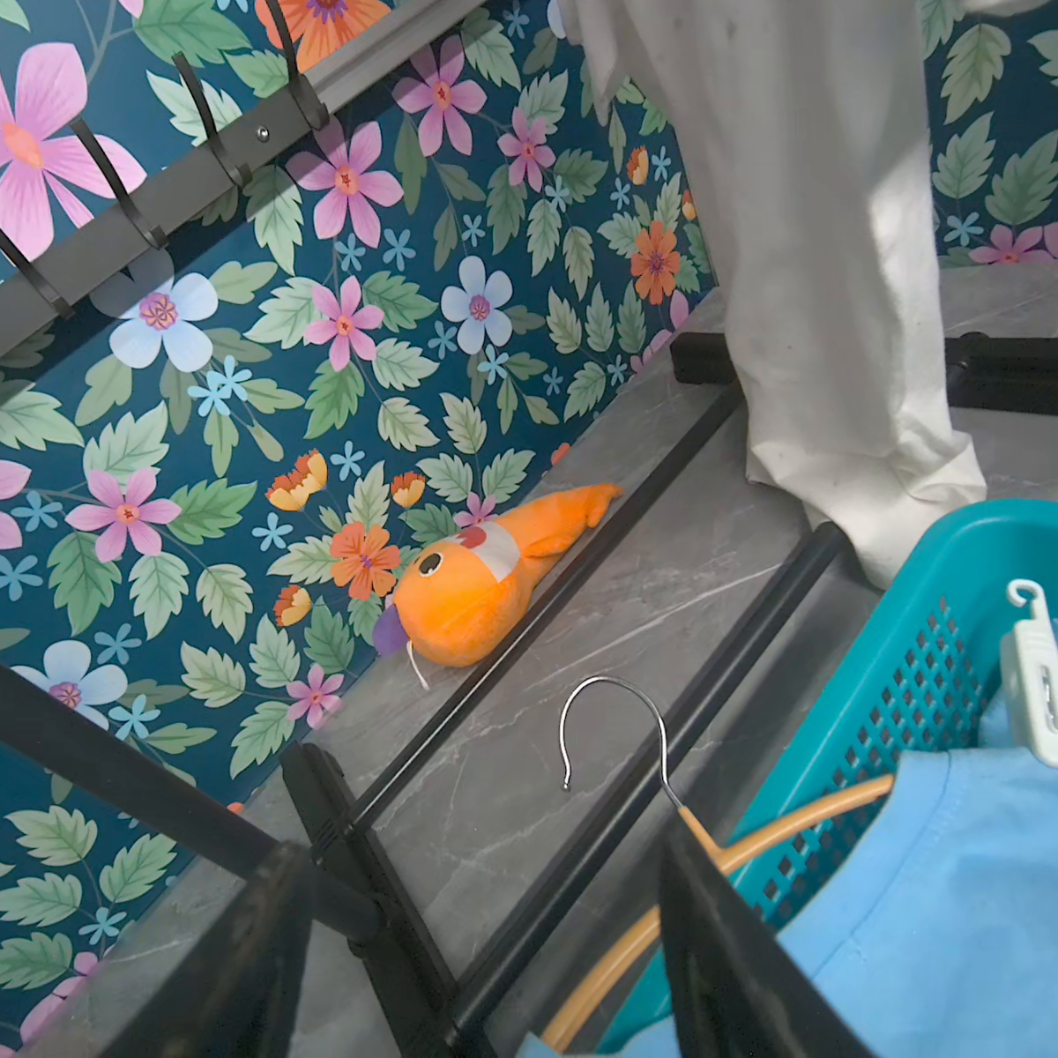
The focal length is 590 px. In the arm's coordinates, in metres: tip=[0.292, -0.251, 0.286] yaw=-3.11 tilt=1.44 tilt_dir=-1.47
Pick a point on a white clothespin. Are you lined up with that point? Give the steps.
White clothespin: pixel (1039, 683)
Spot straight below the gripper: below the picture
Offset right in the picture ≈ 0.154 m
Offset up in the picture ≈ 0.112 m
Picture right, in the arm's axes = (cos(yaw), sin(yaw)) = (cos(-3.11), sin(-3.11)) = (-1.000, -0.032)
Picture up, in the arm's axes = (-sin(yaw), cos(yaw)) = (0.032, -1.000)
Move = offset right × picture right + offset up × picture up = 0.154 × (-1.000, -0.032) + 0.112 × (0.032, -1.000) = (-0.150, -0.117) m
New position = tip + move = (0.292, -0.251) + (-0.150, -0.117) = (0.142, -0.368) m
Length of the move = √((-0.150)² + (-0.117)²) = 0.190 m
Lined up (within 0.02 m)? 0.190 ≥ 0.02, so no
